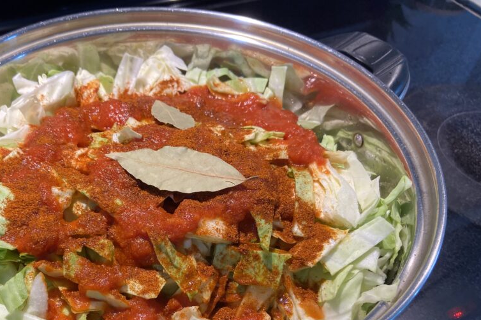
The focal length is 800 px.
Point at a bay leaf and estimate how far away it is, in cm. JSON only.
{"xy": [178, 169], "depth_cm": 42.6}
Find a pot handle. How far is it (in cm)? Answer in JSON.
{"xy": [374, 58], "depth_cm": 49.4}
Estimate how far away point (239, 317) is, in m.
0.420
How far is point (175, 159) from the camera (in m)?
0.431
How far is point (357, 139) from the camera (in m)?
0.492
